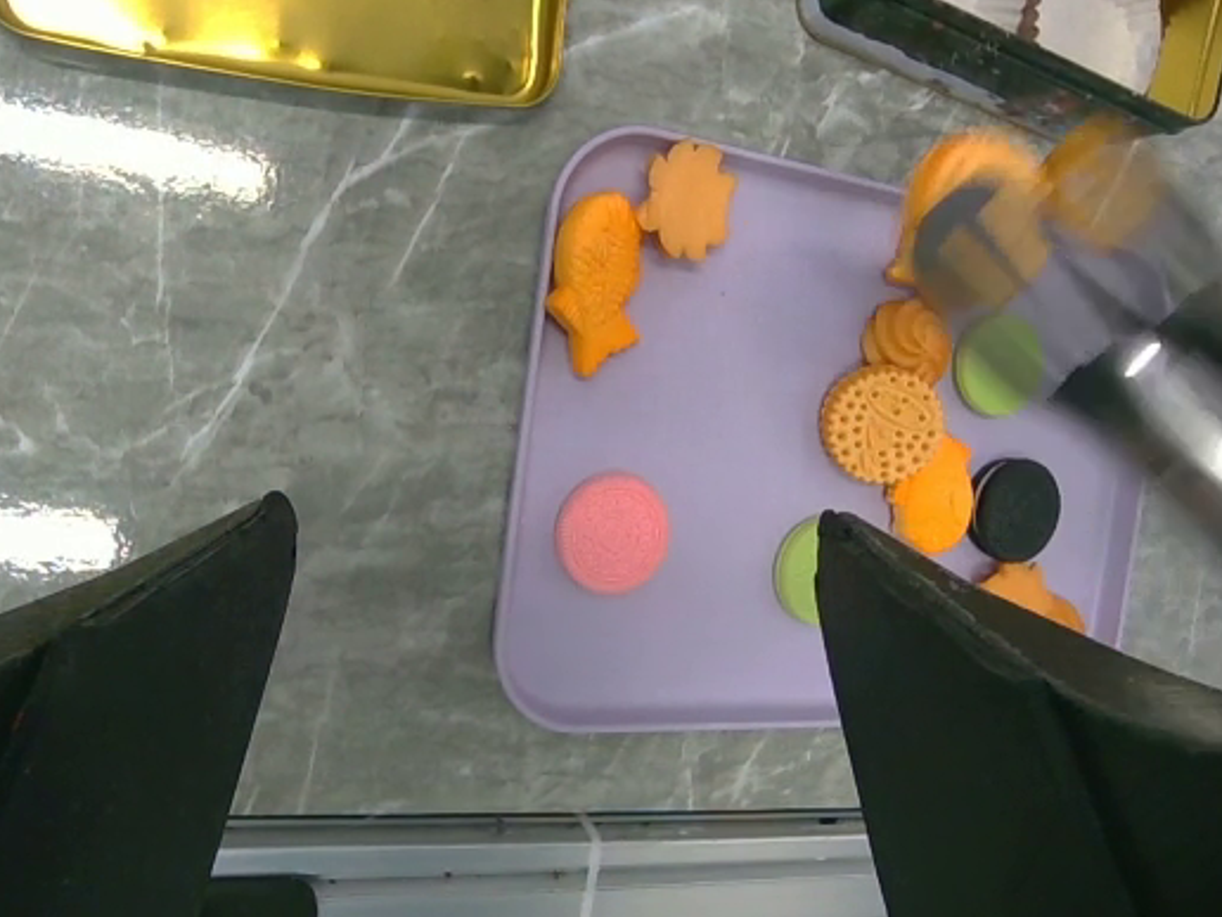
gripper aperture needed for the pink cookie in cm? Roughly 4.4 centimetres.
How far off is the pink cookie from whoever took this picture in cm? Roughly 34.2 centimetres.
